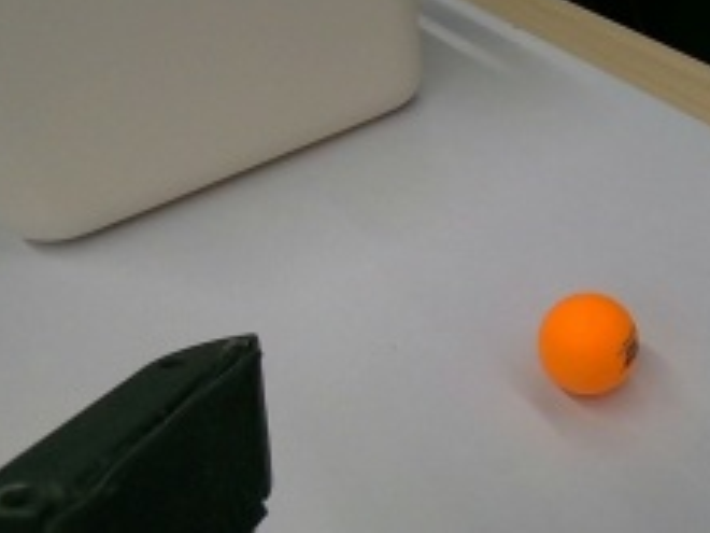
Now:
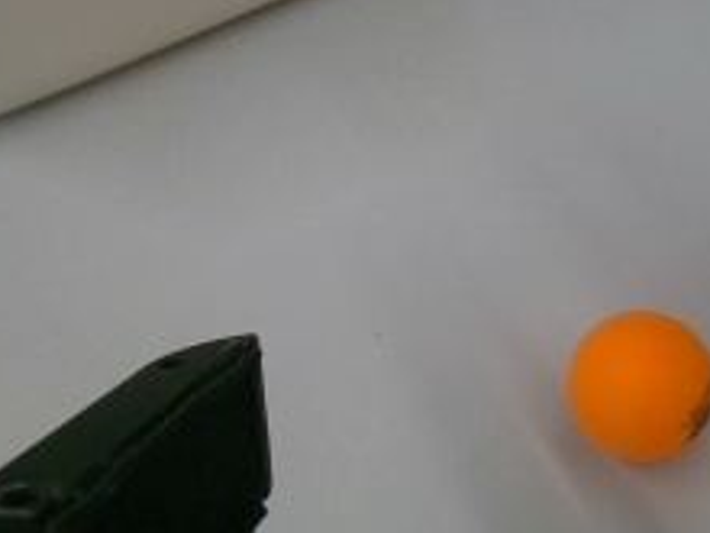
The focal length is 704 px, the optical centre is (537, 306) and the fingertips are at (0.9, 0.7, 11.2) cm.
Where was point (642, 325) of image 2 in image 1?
[583, 297]
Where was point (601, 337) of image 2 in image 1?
[556, 308]
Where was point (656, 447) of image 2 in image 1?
[601, 376]
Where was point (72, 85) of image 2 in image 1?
[143, 209]
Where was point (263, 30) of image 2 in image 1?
[282, 171]
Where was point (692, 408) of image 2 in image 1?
[623, 340]
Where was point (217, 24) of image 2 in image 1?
[252, 165]
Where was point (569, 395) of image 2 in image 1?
[537, 352]
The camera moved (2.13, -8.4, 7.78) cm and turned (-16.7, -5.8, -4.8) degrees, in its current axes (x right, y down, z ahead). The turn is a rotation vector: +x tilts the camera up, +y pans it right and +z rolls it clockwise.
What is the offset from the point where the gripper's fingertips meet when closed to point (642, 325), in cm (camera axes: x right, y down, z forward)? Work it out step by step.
Match in image 1: (583, 297)
Lens distortion: small
Without the rotation = (583, 297) rotated by (16.7, 5.8, 4.8) degrees = (669, 91)
Parallax in y = 91 - 325 = -234 px
Pixels from centre = 91 - 306 = -215 px
Depth = (focal length · move down - pixels from centre · move ahead) / parallax = (704 · (-8.4) - (-215) · 7.78) / (-234) = (-5913.6 - (-1672.7)) / (-234) = -4240.9 / (-234) = 18.1 cm
Right of the camera = (x - centre x) · depth / focal length = (642 - 537) · 18.1 / 704 = 2.7 cm
Down from the camera = (y - centre y) · depth / focal length = (325 - 306) · 18.1 / 704 = 0.5 cm
From the fingertips = (right, down, depth) - fingertips = (2.7, 0.5, 18.1) - (0.9, 0.7, 11.2) = (1.8, -0.2, 6.9) cm
Between the fingers? no
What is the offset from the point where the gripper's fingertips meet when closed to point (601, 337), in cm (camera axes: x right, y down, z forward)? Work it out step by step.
Match in image 1: (556, 308)
Lens distortion: small
Without the rotation = (556, 308) rotated by (16.7, 5.8, 4.8) degrees = (639, 101)
Parallax in y = 101 - 337 = -236 px
Pixels from centre = 101 - 306 = -205 px
Depth = (focal length · move down - pixels from centre · move ahead) / parallax = (704 · (-8.4) - (-205) · 7.78) / (-236) = (-5913.6 - (-1594.9)) / (-236) = -4318.7 / (-236) = 18.3 cm
Right of the camera = (x - centre x) · depth / focal length = (601 - 537) · 18.3 / 704 = 1.7 cm
Down from the camera = (y - centre y) · depth / focal length = (337 - 306) · 18.3 / 704 = 0.8 cm
From the fingertips = (right, down, depth) - fingertips = (1.7, 0.8, 18.3) - (0.9, 0.7, 11.2) = (0.8, 0.1, 7.1) cm
Between the fingers? no
